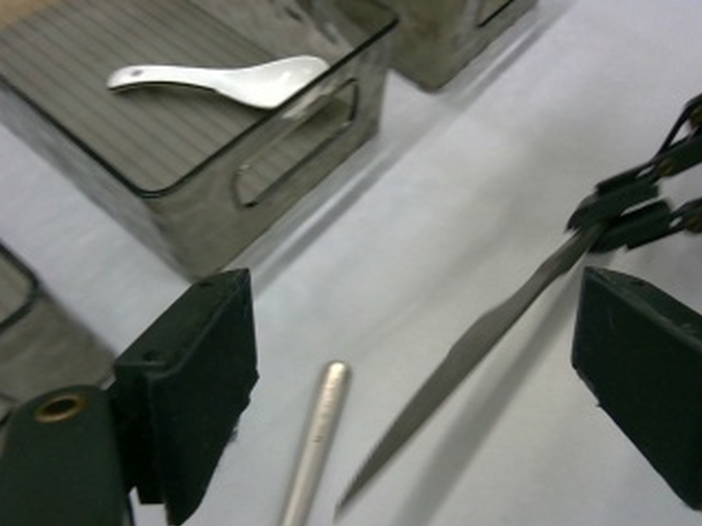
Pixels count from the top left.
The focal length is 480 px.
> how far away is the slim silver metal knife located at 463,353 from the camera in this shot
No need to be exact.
23 centimetres.
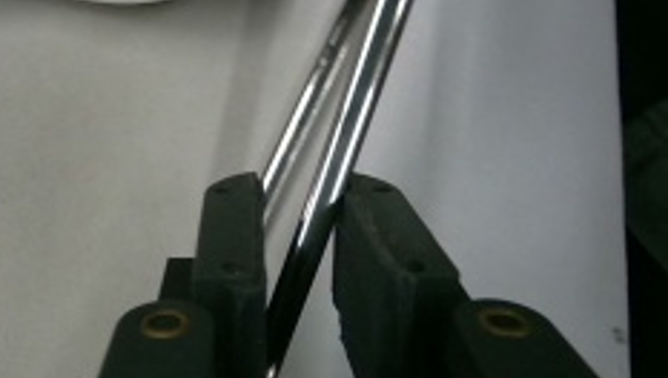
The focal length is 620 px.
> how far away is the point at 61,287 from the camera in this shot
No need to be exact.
13 centimetres.
